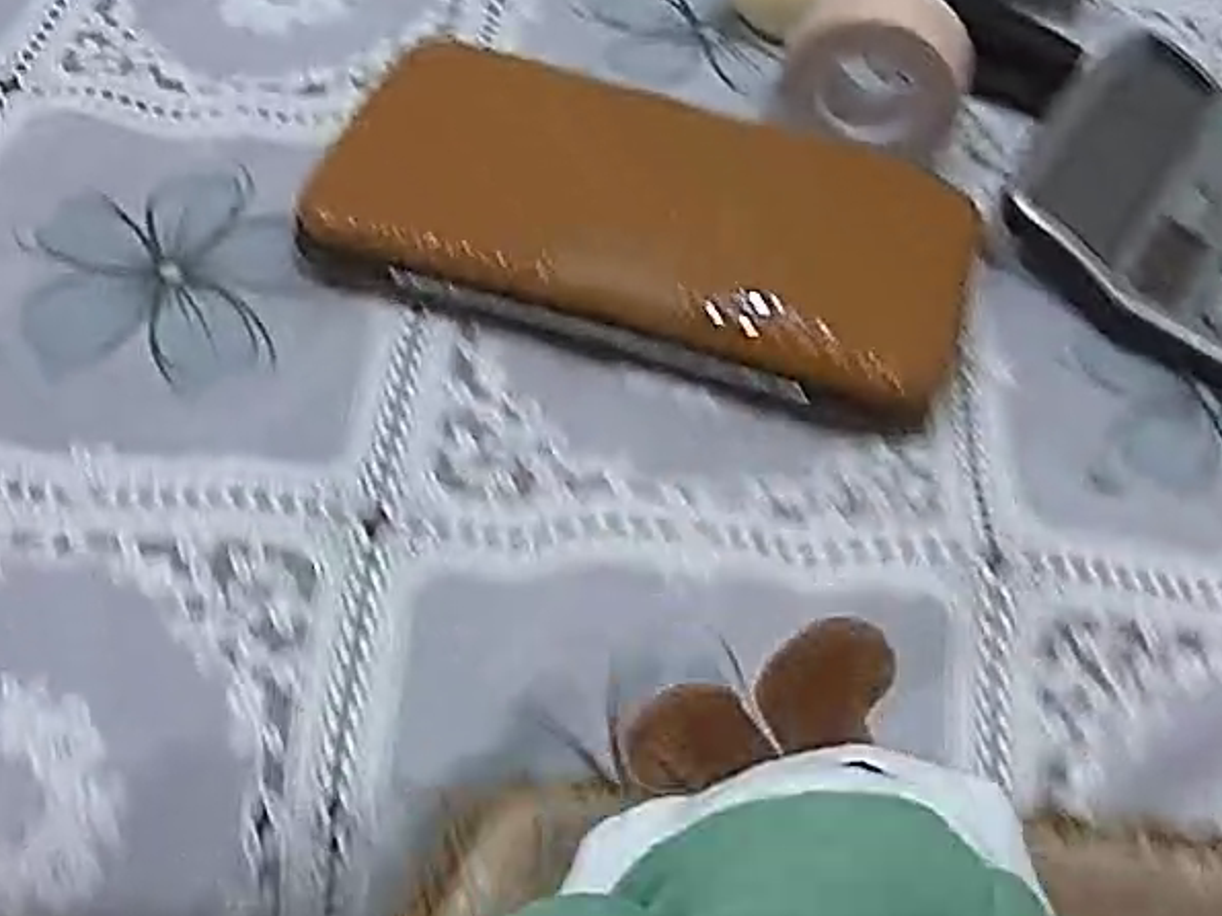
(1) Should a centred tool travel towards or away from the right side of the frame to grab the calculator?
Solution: Towards
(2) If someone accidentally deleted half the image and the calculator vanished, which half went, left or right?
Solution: Right
